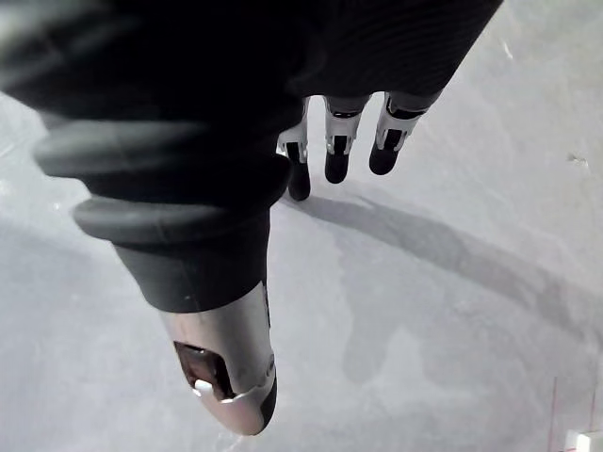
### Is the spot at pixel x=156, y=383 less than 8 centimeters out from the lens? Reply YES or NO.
NO

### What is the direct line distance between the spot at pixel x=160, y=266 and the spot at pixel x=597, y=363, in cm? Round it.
approximately 39 centimeters

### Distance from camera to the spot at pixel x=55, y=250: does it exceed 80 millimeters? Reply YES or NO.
YES

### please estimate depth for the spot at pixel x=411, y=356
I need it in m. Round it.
approximately 0.19 meters

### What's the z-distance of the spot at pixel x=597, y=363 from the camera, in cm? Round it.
approximately 26 centimeters

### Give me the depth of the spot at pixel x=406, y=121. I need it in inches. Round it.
approximately 5 inches

